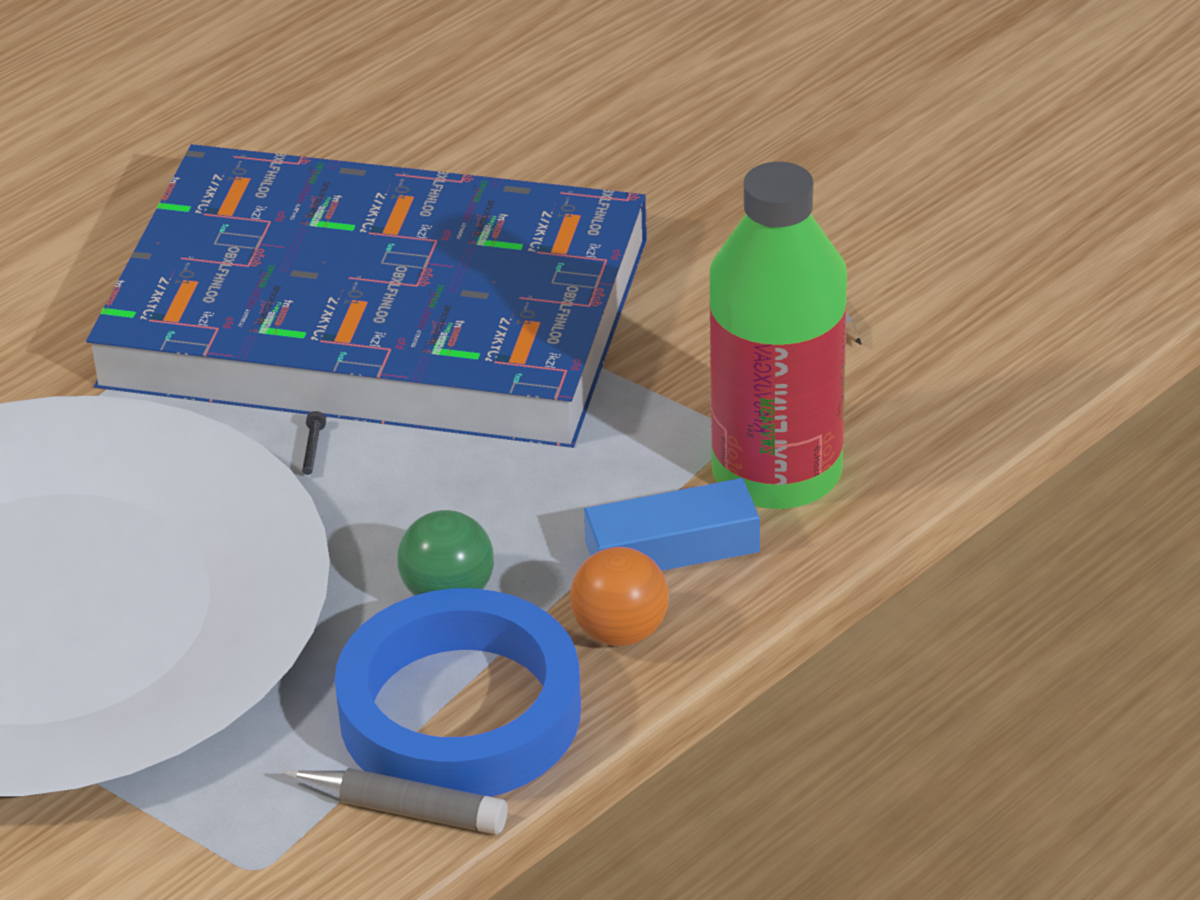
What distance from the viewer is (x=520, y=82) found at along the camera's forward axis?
178.8 cm

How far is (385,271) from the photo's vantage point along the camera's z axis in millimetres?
1621

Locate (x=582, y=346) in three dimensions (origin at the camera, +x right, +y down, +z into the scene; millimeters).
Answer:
(-8, -49, 1573)

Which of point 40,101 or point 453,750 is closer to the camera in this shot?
point 453,750

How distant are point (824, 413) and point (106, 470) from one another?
0.33m

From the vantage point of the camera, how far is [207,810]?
139.7cm

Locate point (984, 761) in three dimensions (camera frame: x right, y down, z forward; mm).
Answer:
(306, 248, 2667)

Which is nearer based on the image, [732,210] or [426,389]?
[426,389]

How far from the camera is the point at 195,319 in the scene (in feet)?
5.24

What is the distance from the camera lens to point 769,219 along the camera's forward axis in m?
1.44

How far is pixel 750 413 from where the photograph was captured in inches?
58.77

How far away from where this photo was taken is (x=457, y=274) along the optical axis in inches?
63.67

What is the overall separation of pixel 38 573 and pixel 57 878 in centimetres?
18.1

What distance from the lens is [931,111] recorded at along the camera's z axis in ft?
5.76

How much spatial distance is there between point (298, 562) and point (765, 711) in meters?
1.27

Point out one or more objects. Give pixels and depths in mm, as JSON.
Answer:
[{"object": "bolt", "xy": [314, 427], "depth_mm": 1569}, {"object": "ball", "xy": [619, 596], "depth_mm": 1434}]

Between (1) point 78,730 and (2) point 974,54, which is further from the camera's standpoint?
(2) point 974,54

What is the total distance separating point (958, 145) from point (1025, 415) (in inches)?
8.49
